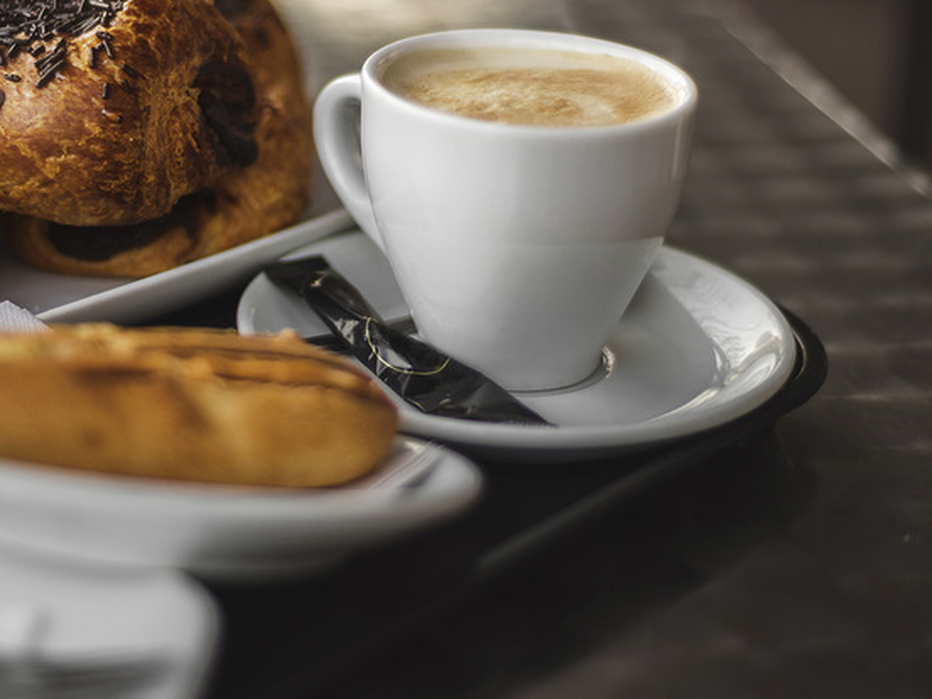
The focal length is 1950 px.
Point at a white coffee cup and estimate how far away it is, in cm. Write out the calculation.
Location: (507, 201)
Edge pixels: (325, 90), (639, 282)
Apparent span = √((639 - 325)² + (282 - 90)²) = 368 px
Physical span ≈ 9.0 cm
Distance from the camera = focal length × physical span / apparent span = 1950 × 9.0 / 368 = 47.7 cm
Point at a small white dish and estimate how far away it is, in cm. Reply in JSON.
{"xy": [157, 507], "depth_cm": 37.1}
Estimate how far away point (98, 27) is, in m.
0.514
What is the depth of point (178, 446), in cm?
39.1
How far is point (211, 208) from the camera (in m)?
0.553
